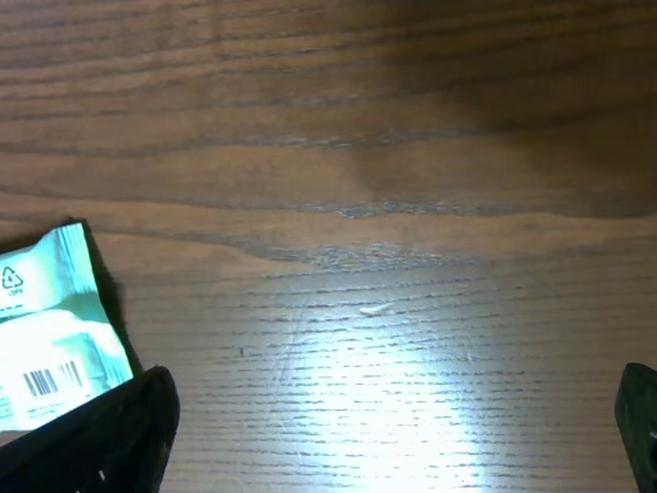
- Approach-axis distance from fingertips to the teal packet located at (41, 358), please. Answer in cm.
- 7.3 cm
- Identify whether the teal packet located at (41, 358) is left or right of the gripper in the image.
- Left
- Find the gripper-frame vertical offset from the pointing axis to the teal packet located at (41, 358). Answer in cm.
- Down 4.7 cm
